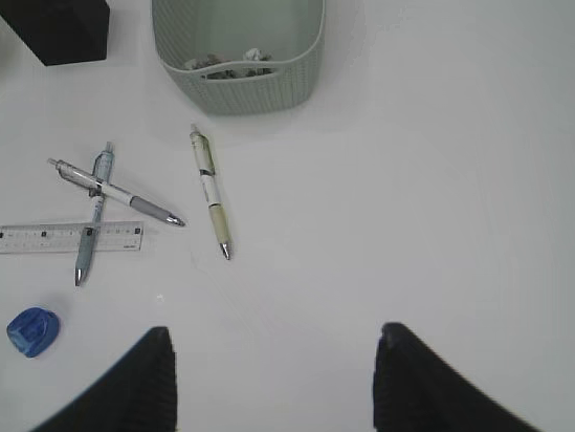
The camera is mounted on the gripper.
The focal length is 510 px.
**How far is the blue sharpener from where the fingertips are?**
41.1 cm

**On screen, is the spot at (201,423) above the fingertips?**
No

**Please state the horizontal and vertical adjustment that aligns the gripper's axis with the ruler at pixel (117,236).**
Left 14.3 cm, then down 13.7 cm

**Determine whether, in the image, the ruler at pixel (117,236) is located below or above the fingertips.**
Above

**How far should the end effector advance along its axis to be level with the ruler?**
35.6 cm

